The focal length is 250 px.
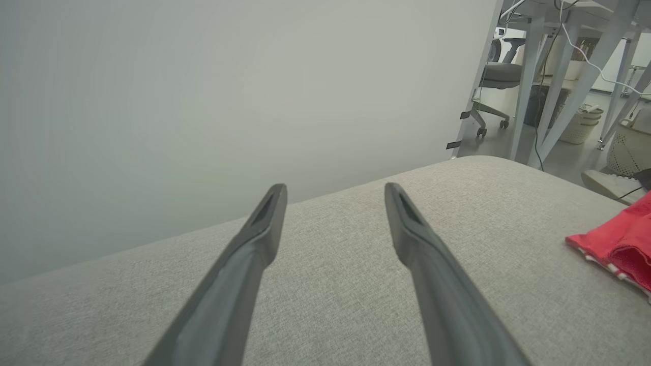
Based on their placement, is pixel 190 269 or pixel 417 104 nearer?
pixel 190 269

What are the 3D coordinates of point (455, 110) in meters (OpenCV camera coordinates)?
(0.372, -0.179, 0.694)

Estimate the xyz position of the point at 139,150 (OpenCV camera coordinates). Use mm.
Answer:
(-302, -38, 398)

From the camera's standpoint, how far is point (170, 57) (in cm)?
36.1

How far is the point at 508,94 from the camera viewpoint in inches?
74.80

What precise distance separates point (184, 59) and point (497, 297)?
482 mm

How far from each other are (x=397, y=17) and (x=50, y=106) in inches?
23.31

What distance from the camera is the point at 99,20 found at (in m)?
0.307

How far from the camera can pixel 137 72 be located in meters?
0.352

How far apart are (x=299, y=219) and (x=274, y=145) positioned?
234 mm

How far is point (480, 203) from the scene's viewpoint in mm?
339

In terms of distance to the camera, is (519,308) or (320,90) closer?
(519,308)

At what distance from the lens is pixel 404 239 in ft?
0.258

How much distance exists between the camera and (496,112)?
191.2cm

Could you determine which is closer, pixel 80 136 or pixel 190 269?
pixel 190 269

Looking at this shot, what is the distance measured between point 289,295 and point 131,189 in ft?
1.244

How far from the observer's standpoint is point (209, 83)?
1.309ft
